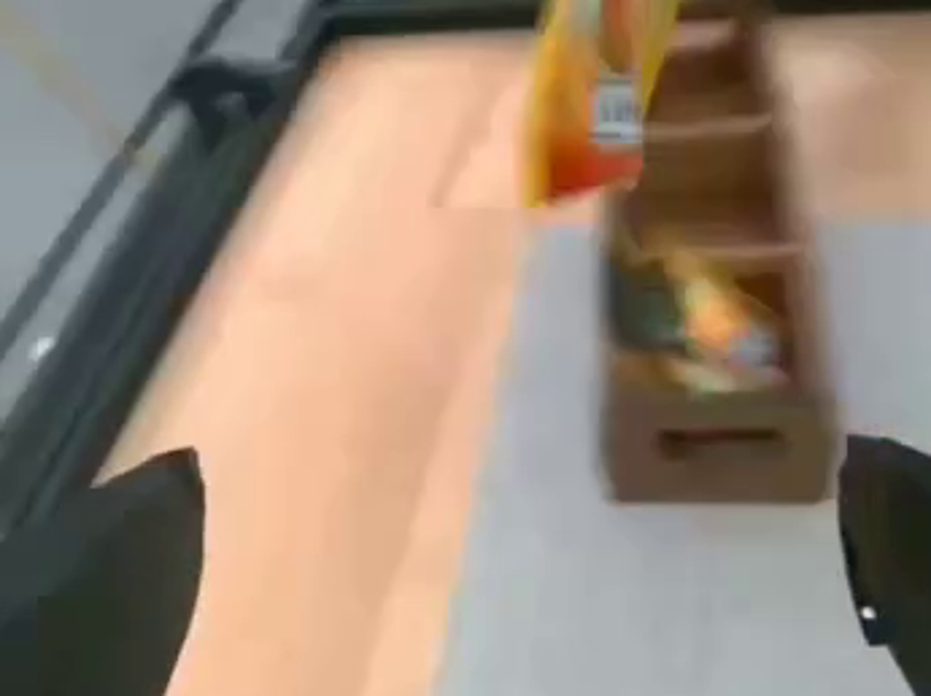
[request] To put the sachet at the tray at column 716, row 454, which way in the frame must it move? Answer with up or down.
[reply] down
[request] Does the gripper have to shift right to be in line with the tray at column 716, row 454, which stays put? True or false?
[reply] true
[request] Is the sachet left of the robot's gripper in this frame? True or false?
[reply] false
